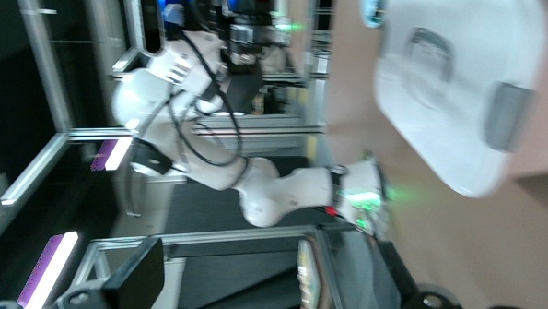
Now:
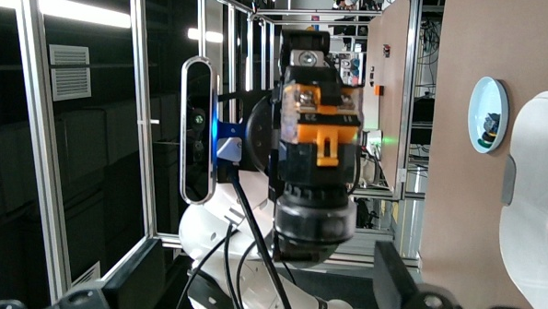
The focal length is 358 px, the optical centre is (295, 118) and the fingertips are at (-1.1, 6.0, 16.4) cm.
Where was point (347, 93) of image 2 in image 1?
out of view
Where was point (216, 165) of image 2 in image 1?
[166, 25]
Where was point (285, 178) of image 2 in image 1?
[236, 11]
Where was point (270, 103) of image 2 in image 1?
out of view
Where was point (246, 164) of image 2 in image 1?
[190, 24]
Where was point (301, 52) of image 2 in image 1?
out of view
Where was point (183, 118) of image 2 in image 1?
out of view
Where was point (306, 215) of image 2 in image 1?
[252, 29]
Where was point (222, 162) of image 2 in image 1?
[169, 25]
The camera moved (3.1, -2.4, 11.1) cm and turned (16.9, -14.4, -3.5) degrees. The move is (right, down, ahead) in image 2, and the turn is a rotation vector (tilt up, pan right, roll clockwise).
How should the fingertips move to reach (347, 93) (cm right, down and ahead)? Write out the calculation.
Match in image 1: out of view, so can't triangulate
Depth by eye ≈ 14.4 cm
Right of the camera = (x − centre x) × depth ÷ focal length = (347 − 295) × 14.4 ÷ 358 = 2.1 cm
Down from the camera = (y − centre y) × depth ÷ focal length = (93 − 118) × 14.4 ÷ 358 = -1.0 cm
From the fingertips = (right, down, depth) − fingertips = (2.1, -1.0, 14.4) − (-1.1, 6.0, 16.4) = (3.2, -7.0, -2.0) cm
Would the fingertips close on that exact spot? no
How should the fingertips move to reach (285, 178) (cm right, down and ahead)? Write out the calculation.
Match in image 1: (236, 11)
Lens distortion: small
Without the rotation = (236, 11) rotated by (-16.9, 14.4, 3.5) degrees = (331, 120)
Parallax in y = 120 − 178 = -58 px
Pixels from centre = 120 − 118 = 2 px
Depth = (focal length × move down − pixels from centre × move ahead) ÷ parallax = (358 × (-2.4) − 2 × 11.1) ÷ (-58) = (-859.2 − 22.2) ÷ (-58) = -881.4 ÷ (-58) = 15.2 cm
Right of the camera = (x − centre x) × depth ÷ focal length = (285 − 295) × 15.2 ÷ 358 = -0.4 cm
Down from the camera = (y − centre y) × depth ÷ focal length = (178 − 118) × 15.2 ÷ 358 = 2.5 cm
From the fingertips = (right, down, depth) − fingertips = (-0.4, 2.5, 15.2) − (-1.1, 6.0, 16.4) = (0.7, -3.5, -1.2) cm
Would the fingertips close on that exact spot? no
